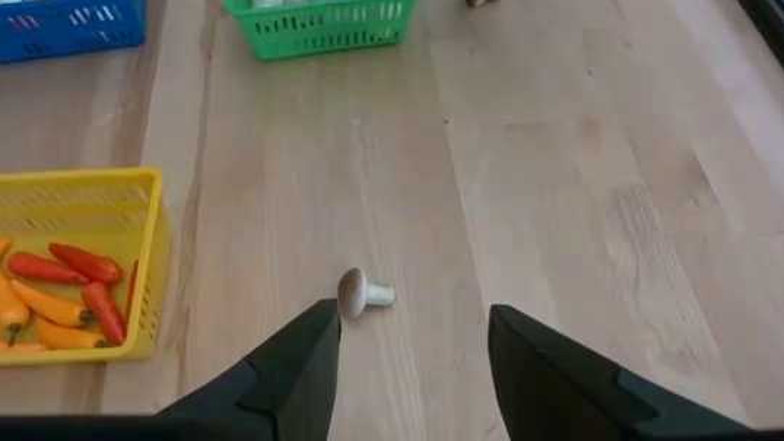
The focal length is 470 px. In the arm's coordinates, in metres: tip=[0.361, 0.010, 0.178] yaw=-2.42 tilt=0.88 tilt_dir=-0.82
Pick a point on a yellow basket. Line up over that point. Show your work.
Yellow basket: pixel (38, 267)
Spot straight below the gripper: (406, 432)
Error right in the image: about -0.230 m
Error up in the image: about 0.094 m
Image right, in the arm's axes = (cos(yaw), sin(yaw)) = (cos(-2.42), sin(-2.42)) = (-0.751, -0.661)
Image up, in the arm's axes = (-sin(yaw), cos(yaw)) = (0.661, -0.751)
Move = error right * image right + error up * image up = -0.230 * (-0.751, -0.661) + 0.094 * (0.661, -0.751) = (0.235, 0.081) m
New position = tip + move = (0.361, 0.010) + (0.235, 0.081) = (0.596, 0.091) m
Distance to move = sqrt(0.235^2 + 0.081^2) = 0.249 m
Already lined up (within 0.02 m)? 0.249 >= 0.02, so no
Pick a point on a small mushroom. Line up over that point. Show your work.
Small mushroom: pixel (361, 291)
Spot straight below the gripper: (406, 432)
Error right in the image: about -0.025 m
Error up in the image: about 0.076 m
Image right, in the arm's axes = (cos(yaw), sin(yaw)) = (cos(-2.42), sin(-2.42)) = (-0.751, -0.661)
Image up, in the arm's axes = (-sin(yaw), cos(yaw)) = (0.661, -0.751)
Move = error right * image right + error up * image up = -0.025 * (-0.751, -0.661) + 0.076 * (0.661, -0.751) = (0.069, -0.041) m
New position = tip + move = (0.361, 0.010) + (0.069, -0.041) = (0.430, -0.031) m
Distance to move = sqrt(0.069^2 + (-0.041)^2) = 0.080 m
Already lined up (within 0.02 m)? 0.080 >= 0.02, so no
